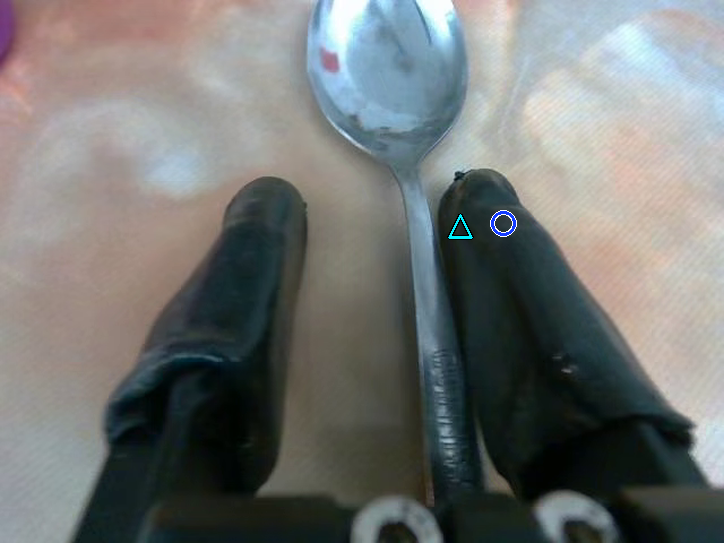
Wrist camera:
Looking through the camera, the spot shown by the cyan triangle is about 82 mm away.
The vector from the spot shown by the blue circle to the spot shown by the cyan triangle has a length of 10 mm.
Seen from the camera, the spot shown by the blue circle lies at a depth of 74 mm.
